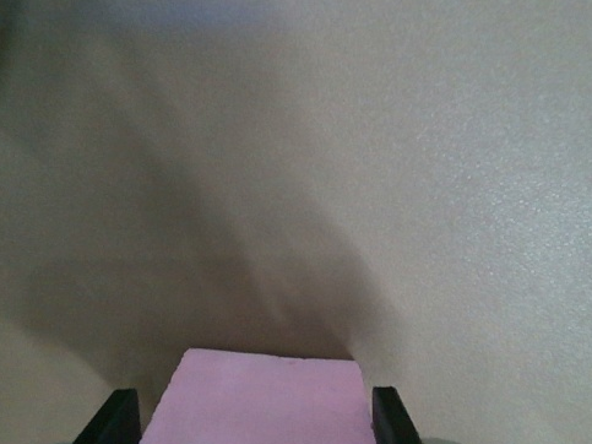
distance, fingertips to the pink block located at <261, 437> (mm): 34
